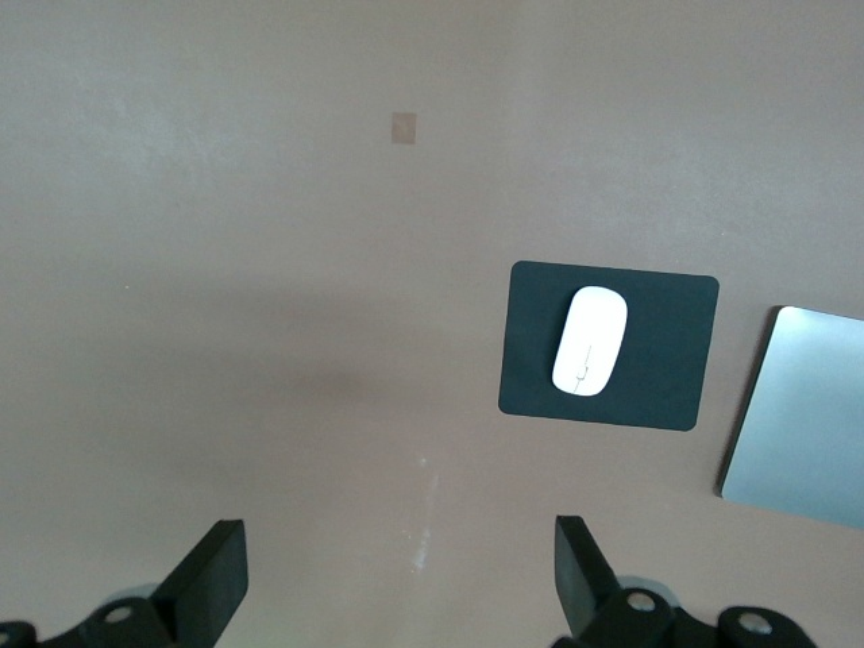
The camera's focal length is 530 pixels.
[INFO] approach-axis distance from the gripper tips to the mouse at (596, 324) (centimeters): 35.4
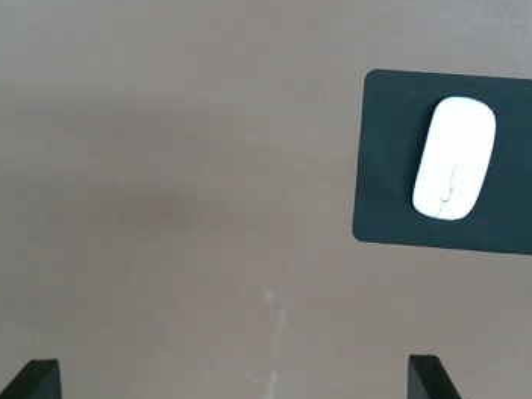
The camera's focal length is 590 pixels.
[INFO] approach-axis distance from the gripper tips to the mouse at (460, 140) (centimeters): 35.3
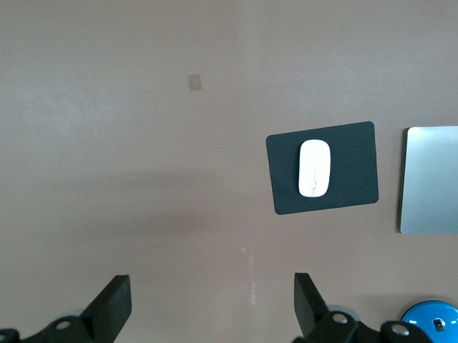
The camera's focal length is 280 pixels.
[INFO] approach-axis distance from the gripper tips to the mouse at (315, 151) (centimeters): 36.3
